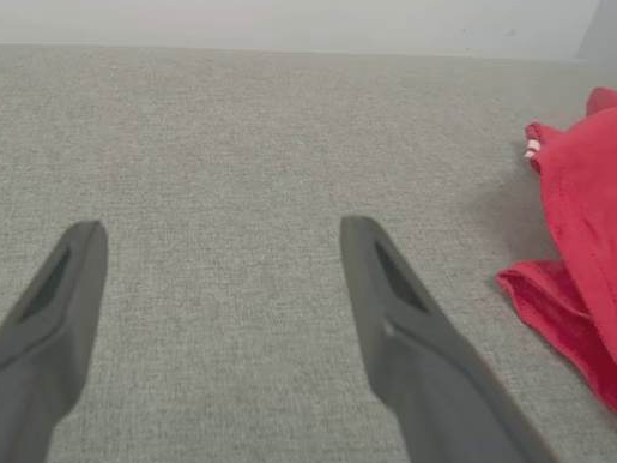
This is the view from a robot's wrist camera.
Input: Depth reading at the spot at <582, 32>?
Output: I'd estimate 791 millimetres.
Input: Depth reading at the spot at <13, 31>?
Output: I'd estimate 609 millimetres.
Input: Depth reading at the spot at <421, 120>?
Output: I'd estimate 389 millimetres.
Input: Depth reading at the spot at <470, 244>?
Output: I'd estimate 301 millimetres.
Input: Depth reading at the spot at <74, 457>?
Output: I'd estimate 196 millimetres.
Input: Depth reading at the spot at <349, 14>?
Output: I'd estimate 698 millimetres.
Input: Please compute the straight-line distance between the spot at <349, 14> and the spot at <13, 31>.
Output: It comes to 393 millimetres.
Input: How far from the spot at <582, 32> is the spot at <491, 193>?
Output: Somewhere around 576 millimetres.
